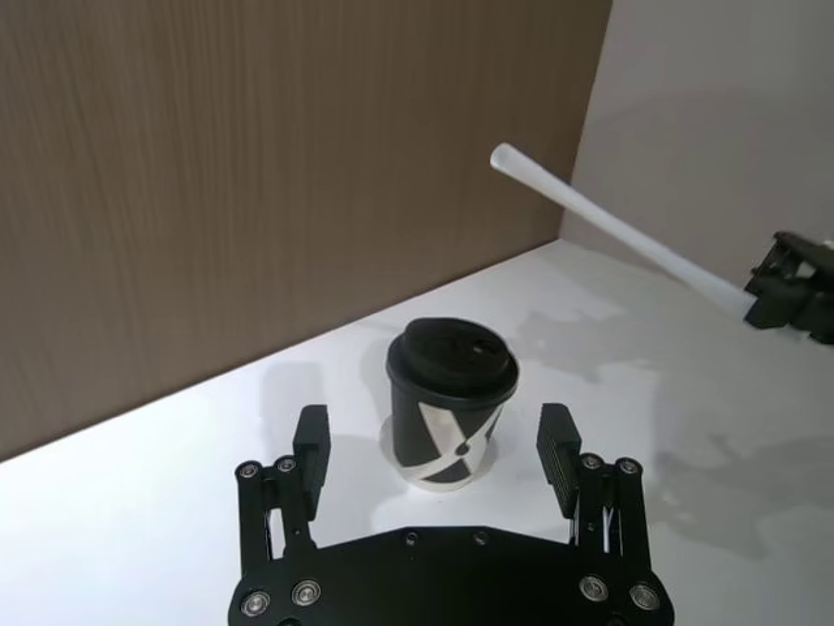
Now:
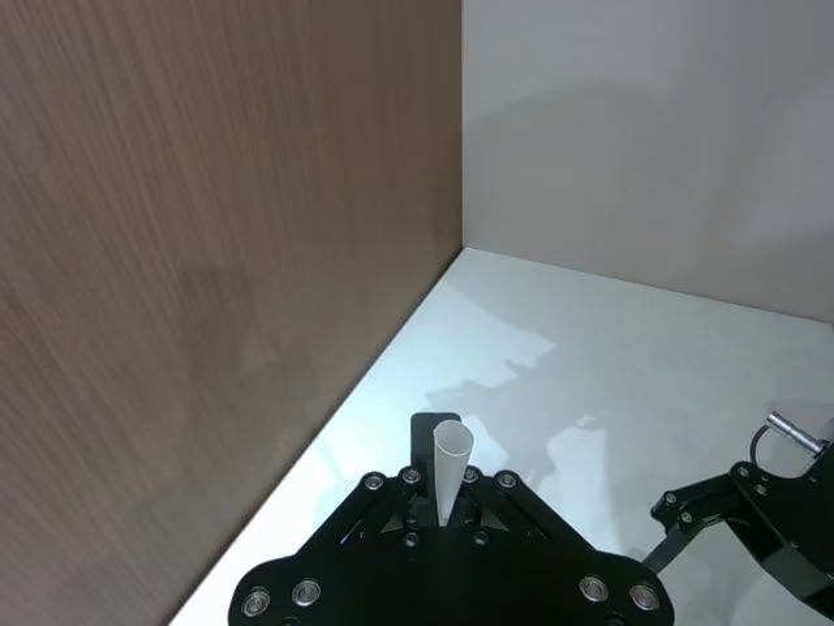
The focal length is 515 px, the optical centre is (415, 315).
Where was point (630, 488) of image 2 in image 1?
[700, 399]
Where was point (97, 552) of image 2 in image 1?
[222, 244]
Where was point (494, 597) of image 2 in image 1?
on the gripper
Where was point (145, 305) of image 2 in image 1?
[323, 56]
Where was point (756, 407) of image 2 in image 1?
out of view
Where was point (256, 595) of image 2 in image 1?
on the gripper
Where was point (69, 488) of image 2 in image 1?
[226, 167]
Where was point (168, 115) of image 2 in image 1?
out of view
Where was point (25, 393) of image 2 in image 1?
[230, 61]
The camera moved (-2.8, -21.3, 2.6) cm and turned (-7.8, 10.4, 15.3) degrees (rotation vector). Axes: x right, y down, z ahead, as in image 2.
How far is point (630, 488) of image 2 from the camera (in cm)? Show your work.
In image 1: (700, 399)
Lens distortion: small
Corrected for the turn = (700, 399) rotated by (7.8, -10.4, -15.3) degrees = (590, 265)
Disparity in y = 265 − 488 = -223 px
Pixels from centre = 265 − 315 = -50 px
Depth = (focal length × move down − pixels from centre × move ahead) ÷ disparity = (515 × (-21.3) − (-50) × 2.6) ÷ (-223) = (-10969.5 − (-130)) ÷ (-223) = -10839.5 ÷ (-223) = 48.6 cm
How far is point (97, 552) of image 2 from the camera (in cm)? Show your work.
In image 1: (222, 244)
Lens distortion: small
Corrected for the turn = (222, 244) rotated by (7.8, -10.4, -15.3) degrees = (77, 235)
Disparity in y = 235 − 552 = -317 px
Pixels from centre = 235 − 315 = -80 px
Depth = (focal length × move down − pixels from centre × move ahead) ÷ disparity = (515 × (-21.3) − (-80) × 2.6) ÷ (-317) = (-10969.5 − (-208)) ÷ (-317) = -10761.5 ÷ (-317) = 33.9 cm
